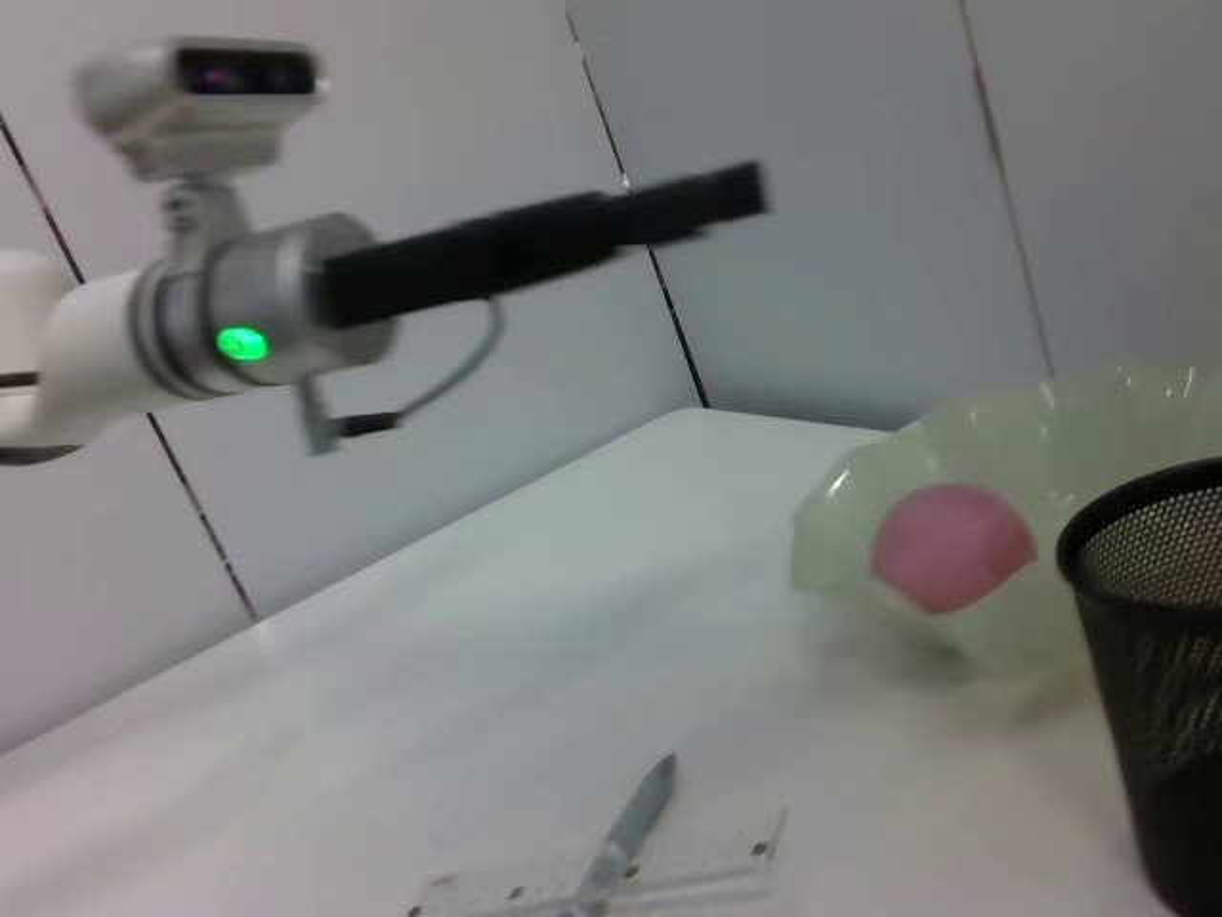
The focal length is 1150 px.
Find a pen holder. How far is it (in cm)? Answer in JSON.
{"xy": [1165, 648], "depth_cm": 27.6}
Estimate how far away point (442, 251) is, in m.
0.369
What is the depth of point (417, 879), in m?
0.462
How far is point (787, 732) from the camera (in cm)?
46.8
